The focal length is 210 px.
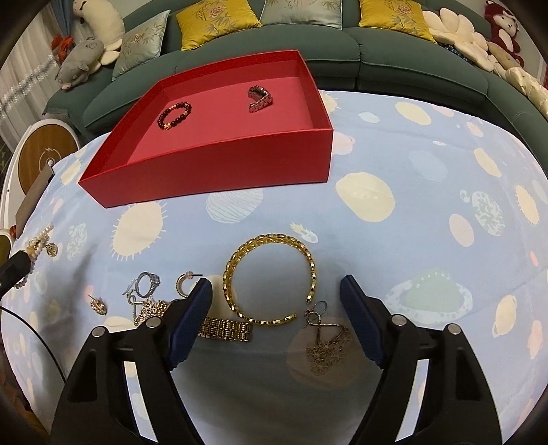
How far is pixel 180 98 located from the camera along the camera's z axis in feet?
0.972

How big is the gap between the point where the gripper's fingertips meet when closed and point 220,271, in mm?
37

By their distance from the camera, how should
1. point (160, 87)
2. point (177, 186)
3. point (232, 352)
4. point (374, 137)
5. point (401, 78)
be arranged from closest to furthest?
point (232, 352), point (177, 186), point (374, 137), point (160, 87), point (401, 78)

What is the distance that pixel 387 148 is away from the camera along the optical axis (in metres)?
0.172

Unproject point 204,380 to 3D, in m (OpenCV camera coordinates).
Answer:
(-0.042, 0.096, 0.096)

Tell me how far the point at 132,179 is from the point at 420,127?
0.306 m

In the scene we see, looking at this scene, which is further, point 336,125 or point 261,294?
point 336,125

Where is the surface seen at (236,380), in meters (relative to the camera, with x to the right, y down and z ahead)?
(-0.022, 0.092, 0.096)

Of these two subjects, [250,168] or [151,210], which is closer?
[250,168]

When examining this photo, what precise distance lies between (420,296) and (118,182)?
9.84 inches

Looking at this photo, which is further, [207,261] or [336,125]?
[336,125]

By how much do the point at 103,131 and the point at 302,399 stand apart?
136.7 centimetres

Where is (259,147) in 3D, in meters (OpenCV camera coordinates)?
(-0.009, -0.047, 0.129)

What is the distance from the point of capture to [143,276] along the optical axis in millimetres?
137

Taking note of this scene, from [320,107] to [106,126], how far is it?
1.205 meters

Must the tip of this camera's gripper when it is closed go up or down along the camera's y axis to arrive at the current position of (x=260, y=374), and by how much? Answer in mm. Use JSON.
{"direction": "down", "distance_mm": 50}

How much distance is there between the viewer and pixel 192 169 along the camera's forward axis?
0.143 meters

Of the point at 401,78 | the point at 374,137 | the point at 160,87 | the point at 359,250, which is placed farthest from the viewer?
the point at 401,78

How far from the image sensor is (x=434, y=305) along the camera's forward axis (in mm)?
99

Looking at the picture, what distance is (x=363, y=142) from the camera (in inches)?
7.02

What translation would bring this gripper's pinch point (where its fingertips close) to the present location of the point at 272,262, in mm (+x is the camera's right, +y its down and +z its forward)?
(-2, -11, 3)

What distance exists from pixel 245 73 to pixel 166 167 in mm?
237

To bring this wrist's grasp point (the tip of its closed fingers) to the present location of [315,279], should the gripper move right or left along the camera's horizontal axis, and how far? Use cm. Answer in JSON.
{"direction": "right", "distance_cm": 2.3}

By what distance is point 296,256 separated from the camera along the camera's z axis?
5.19 inches

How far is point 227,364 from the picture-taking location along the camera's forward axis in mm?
101

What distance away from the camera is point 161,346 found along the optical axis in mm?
61

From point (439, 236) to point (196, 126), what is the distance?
280 millimetres
